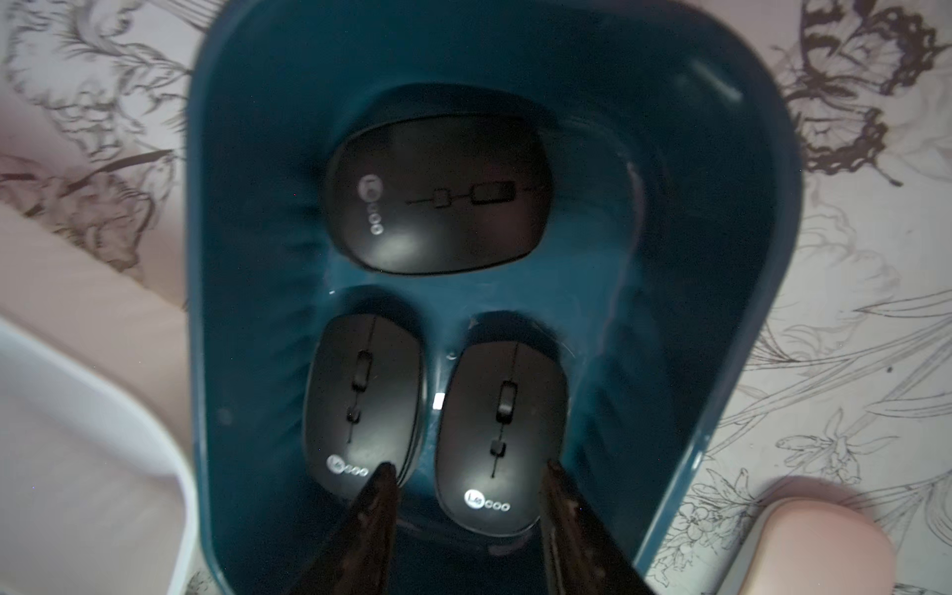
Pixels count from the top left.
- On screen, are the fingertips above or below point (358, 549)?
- above
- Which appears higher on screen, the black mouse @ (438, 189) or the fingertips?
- the black mouse @ (438, 189)
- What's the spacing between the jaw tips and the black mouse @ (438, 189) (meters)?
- 0.09 m
